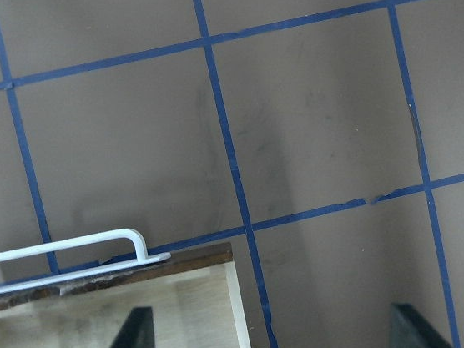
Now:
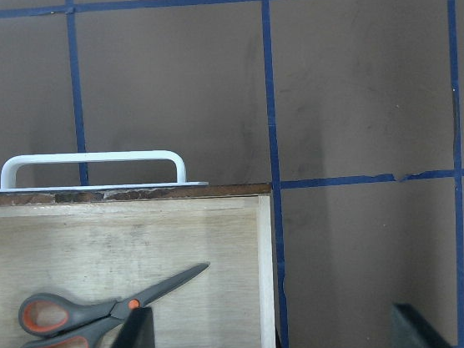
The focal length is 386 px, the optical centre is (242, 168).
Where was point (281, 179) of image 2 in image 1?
[252, 222]
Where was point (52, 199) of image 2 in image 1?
[7, 304]
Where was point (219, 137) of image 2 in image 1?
[182, 189]
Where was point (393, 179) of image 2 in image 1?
[364, 202]
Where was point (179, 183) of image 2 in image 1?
[139, 261]
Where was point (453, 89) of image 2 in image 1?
[409, 105]
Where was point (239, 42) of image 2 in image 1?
[188, 91]
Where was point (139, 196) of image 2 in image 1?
[97, 287]
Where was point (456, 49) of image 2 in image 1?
[406, 64]
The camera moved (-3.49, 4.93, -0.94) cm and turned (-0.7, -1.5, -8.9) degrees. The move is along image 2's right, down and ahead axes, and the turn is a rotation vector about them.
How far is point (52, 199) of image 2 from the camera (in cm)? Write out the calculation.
In image 1: (7, 304)
Lens distortion: small
Without the rotation = (7, 304) rotated by (0.7, 1.5, 8.9) degrees = (4, 260)
Parallax in y = 260 − 199 = 61 px
Pixels from centre = 260 − 168 = 92 px
Depth = (focal length × move down − pixels from centre × move ahead) ÷ parallax = (386 × 4.93 − 92 × (-0.94)) ÷ 61 = (1902.98 − (-86.48)) ÷ 61 = 1989.46 ÷ 61 = 32.6 cm
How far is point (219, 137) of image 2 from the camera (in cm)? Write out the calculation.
In image 1: (182, 189)
Lens distortion: small
Without the rotation = (182, 189) rotated by (0.7, 1.5, 8.9) degrees = (190, 176)
Parallax in y = 176 − 137 = 39 px
Pixels from centre = 176 − 168 = 8 px
Depth = (focal length × move down − pixels from centre × move ahead) ÷ parallax = (386 × 4.93 − 8 × (-0.94)) ÷ 39 = (1902.98 − (-7.52)) ÷ 39 = 1910.5 ÷ 39 = 49.0 cm
